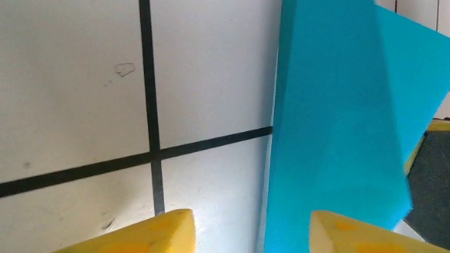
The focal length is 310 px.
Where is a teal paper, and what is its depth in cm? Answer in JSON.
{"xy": [339, 150], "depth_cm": 11.6}
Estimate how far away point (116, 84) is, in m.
0.096
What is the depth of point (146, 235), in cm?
7.3
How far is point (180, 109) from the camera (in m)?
0.112
